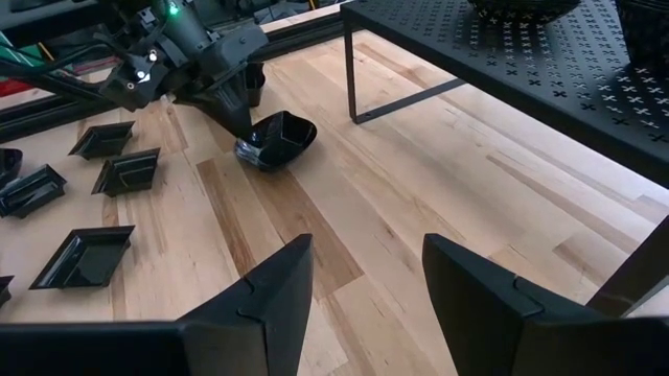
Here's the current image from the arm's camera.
From this vantage point, how far off is the point at [383, 71] (cm)? Answer: roughly 51.4 centimeters
Guess how far the point at [535, 218] is from the lens. I need it in cm. Answer: roughly 29.0 centimeters
what depth is the point at [341, 55] at
I need it in cm. Answer: roughly 57.0 centimeters
Find the real distance, not the image one, between the point at [206, 70] and the point at [535, 218]. I need it in cm. Answer: roughly 30.5 centimeters
Tell me the distance from the camera to the point at [206, 70]. I need it in cm. Answer: roughly 27.6 centimeters
I want to know how far the point at [363, 331] is from the camera. I need it in cm. Answer: roughly 23.6 centimeters
depth from camera for the point at [125, 53]
I need it in cm. Answer: roughly 27.0 centimeters
Find the real distance, not the image one, between the point at [363, 331] and the point at [96, 248]. I need it in cm. Answer: roughly 25.6 centimeters
